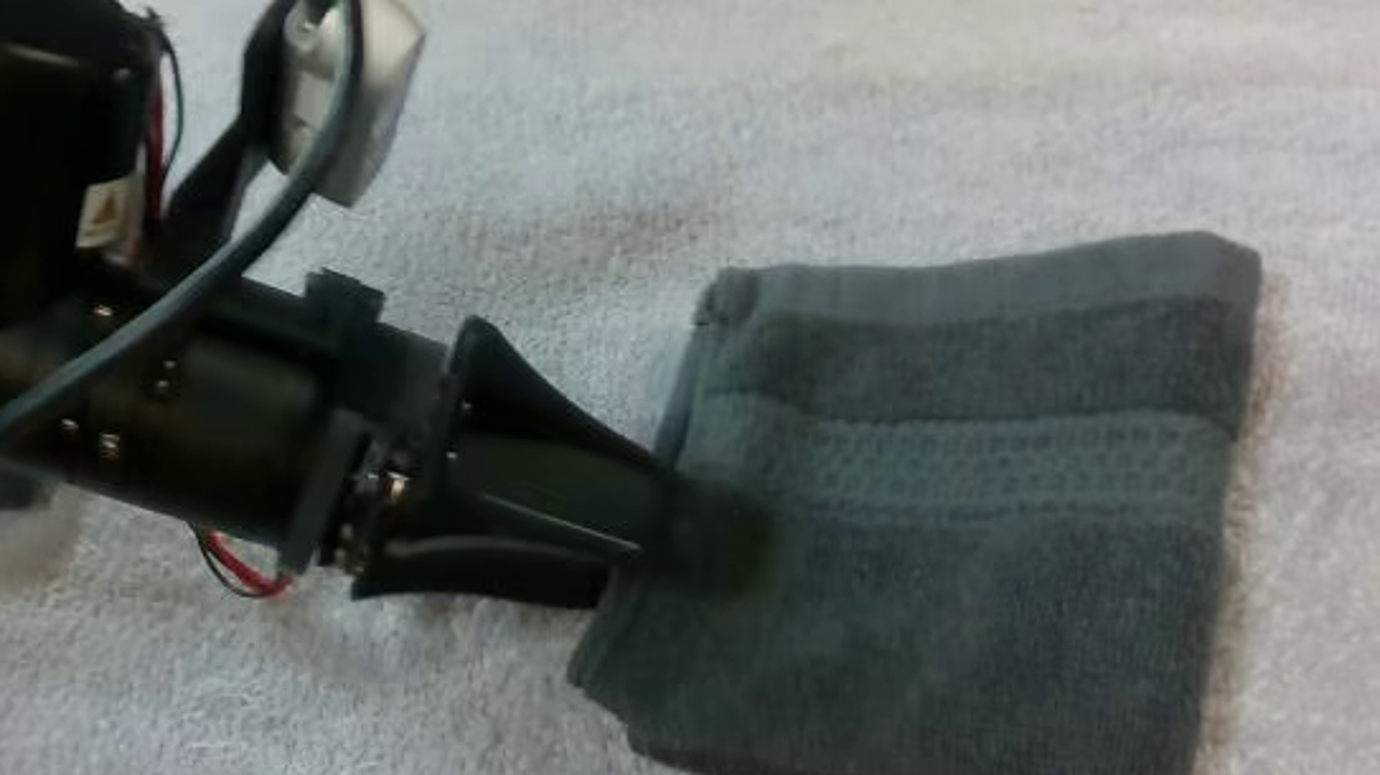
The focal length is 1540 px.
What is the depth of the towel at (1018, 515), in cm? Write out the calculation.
Physical span ≈ 14.3 cm
Endpoints: (683, 469), (1226, 545)
Span in pixels = √((1226 − 683)² + (545 − 469)²) = 548 px
Distance from the camera = focal length × physical span ÷ span in pixels = 1540 × 14.3 ÷ 548 = 40.2 cm
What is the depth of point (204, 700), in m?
0.483
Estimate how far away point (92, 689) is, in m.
0.502
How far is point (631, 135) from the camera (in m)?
0.499
